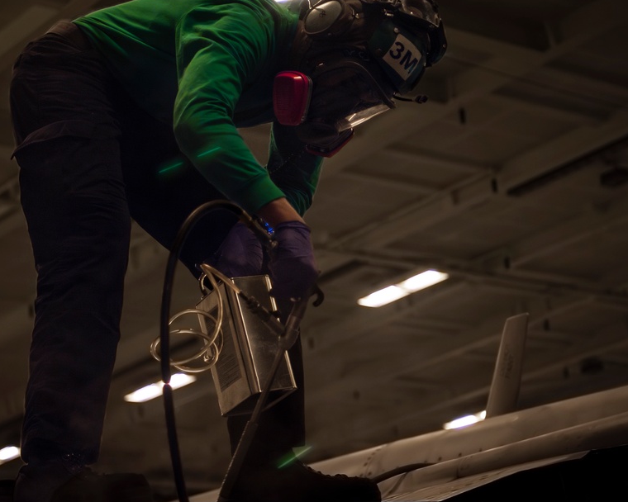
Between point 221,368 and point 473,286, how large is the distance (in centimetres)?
1323

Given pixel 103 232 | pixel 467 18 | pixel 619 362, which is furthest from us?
pixel 619 362

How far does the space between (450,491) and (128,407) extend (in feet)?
57.7

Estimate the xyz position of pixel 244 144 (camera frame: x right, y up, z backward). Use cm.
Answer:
(-17, 26, -252)

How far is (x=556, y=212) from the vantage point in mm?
13859

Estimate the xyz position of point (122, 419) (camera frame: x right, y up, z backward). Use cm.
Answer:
(-367, -323, -1991)

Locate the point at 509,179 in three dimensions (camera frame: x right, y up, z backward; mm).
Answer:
(2313, 846, -12395)

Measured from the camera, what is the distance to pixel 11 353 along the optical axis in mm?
16483

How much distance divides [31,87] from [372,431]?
20.2m

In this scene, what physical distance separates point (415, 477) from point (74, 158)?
187 cm

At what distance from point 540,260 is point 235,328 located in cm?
1325

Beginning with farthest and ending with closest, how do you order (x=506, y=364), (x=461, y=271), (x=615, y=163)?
1. (x=461, y=271)
2. (x=615, y=163)
3. (x=506, y=364)

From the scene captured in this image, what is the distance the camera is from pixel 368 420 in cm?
2189

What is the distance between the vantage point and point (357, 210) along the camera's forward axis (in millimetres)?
13127

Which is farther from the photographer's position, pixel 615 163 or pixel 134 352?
pixel 134 352

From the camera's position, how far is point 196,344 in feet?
55.8

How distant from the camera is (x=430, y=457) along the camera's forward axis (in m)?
4.50

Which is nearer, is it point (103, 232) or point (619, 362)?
point (103, 232)

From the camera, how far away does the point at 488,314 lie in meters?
17.2

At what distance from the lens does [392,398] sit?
69.1ft

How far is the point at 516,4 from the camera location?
961 cm

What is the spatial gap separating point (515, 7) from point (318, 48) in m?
7.20

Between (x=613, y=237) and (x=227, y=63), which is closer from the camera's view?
(x=227, y=63)
